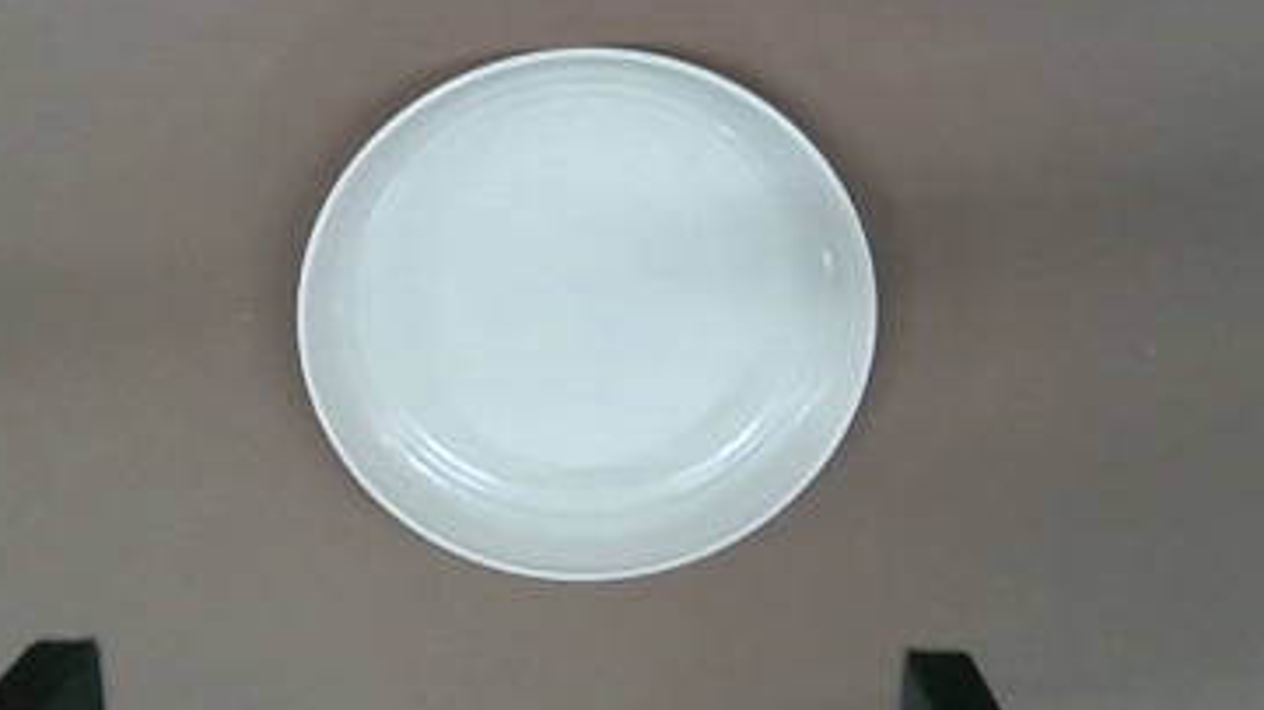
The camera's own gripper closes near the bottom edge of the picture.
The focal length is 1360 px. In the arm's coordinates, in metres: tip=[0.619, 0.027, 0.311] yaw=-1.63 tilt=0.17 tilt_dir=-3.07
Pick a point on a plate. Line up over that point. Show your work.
Plate: pixel (589, 271)
Where the gripper would land: (540, 110)
Gap right in the image ≈ 0.015 m
Gap up in the image ≈ -0.058 m
Image right, in the arm's axes = (cos(yaw), sin(yaw)) = (cos(-1.63), sin(-1.63)) = (-0.059, -0.998)
Image up, in the arm's axes = (-sin(yaw), cos(yaw)) = (0.998, -0.059)
Move = gap right · image right + gap up · image up = 0.015 · (-0.059, -0.998) + (-0.058) · (0.998, -0.059) = (-0.059, -0.012) m
Goal = tip + move = (0.619, 0.027) + (-0.059, -0.012) = (0.560, 0.015) m
Distance to move = √((-0.059)² + (-0.012)²) = 0.060 m
Lined up to begin with (within 0.02 m)? 0.060 ≥ 0.02, so no
